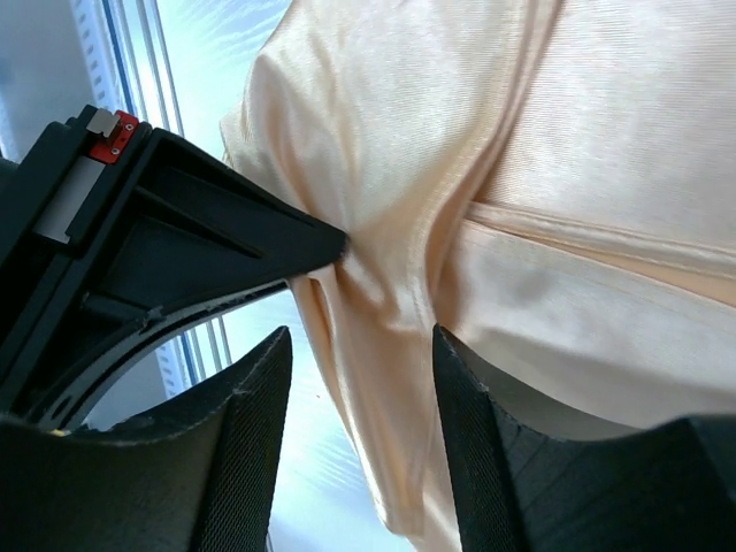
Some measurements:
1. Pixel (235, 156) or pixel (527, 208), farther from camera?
That's pixel (235, 156).
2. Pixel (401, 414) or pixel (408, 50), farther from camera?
That's pixel (401, 414).
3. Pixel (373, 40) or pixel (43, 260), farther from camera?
That's pixel (373, 40).
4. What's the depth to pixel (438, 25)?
It's roughly 14.1 cm from the lens.
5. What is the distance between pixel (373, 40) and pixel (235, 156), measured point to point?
Somewhere around 9.7 cm.
